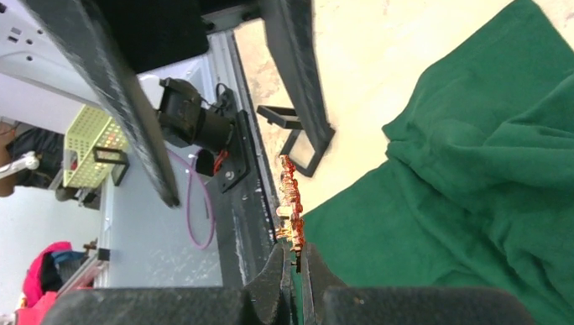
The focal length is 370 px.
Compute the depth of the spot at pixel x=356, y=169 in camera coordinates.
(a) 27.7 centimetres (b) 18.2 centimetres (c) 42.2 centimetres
(c)
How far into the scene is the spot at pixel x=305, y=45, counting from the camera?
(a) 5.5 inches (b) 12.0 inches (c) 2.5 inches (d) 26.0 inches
(a)
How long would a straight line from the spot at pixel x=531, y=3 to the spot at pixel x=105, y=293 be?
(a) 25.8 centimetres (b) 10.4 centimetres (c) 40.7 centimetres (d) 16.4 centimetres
(c)
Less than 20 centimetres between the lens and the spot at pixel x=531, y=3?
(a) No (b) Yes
(a)
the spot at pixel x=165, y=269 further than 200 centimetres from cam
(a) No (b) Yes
(a)
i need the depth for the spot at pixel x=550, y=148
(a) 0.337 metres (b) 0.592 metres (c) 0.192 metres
(c)
